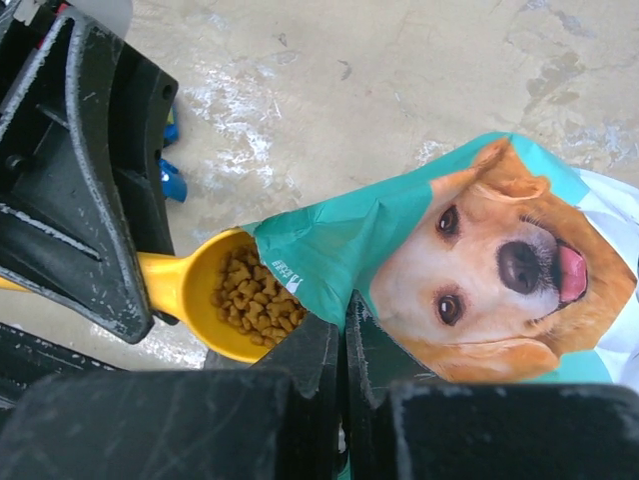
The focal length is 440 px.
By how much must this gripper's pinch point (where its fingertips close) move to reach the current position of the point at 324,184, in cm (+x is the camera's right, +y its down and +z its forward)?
(-0.2, -8.0, 26.0)

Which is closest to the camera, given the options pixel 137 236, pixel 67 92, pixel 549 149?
pixel 67 92

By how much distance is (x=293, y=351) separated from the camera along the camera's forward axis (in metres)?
0.093

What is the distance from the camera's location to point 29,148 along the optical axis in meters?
0.172

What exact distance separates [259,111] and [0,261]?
0.288m

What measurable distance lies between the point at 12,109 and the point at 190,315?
3.82 inches

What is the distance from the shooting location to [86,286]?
0.178 m

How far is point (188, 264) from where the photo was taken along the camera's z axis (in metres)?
0.176

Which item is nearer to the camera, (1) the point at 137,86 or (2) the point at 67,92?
(2) the point at 67,92

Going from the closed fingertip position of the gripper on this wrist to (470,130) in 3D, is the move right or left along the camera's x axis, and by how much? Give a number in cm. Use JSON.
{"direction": "right", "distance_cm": 13.4}

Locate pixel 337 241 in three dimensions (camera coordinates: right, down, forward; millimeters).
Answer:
(6, 1, 145)

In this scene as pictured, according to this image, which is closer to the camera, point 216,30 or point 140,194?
point 140,194

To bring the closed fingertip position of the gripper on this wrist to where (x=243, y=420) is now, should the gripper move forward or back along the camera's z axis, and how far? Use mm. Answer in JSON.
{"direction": "back", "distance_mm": 115}

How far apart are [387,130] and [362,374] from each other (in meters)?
0.355

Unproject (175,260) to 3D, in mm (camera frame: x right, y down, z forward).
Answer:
(-59, 8, 181)

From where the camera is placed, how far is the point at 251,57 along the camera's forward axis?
42.9 cm

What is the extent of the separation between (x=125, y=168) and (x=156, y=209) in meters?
0.024

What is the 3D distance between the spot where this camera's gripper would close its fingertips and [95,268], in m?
0.102

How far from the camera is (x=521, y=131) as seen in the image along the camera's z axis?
1.282 ft

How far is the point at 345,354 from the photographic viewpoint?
0.317 ft

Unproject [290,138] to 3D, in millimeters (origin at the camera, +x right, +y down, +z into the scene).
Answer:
(-27, -96, 416)

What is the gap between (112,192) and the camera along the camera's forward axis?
0.576 feet

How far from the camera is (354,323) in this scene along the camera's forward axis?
111 millimetres

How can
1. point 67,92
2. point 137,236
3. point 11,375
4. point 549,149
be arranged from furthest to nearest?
point 11,375 → point 549,149 → point 137,236 → point 67,92

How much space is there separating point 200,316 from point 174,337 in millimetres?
249

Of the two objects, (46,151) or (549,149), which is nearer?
(46,151)

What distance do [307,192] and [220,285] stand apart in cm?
23.5
